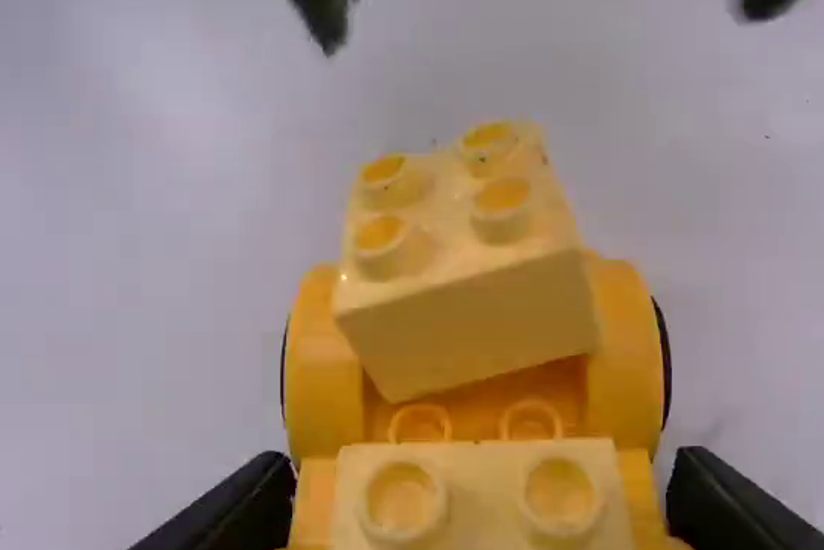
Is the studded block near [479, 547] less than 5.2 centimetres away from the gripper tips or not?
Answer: Yep
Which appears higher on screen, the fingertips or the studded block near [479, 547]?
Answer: The fingertips
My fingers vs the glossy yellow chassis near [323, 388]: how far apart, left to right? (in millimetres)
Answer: 22 millimetres left
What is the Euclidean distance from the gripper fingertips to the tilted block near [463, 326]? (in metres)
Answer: ~0.034 metres
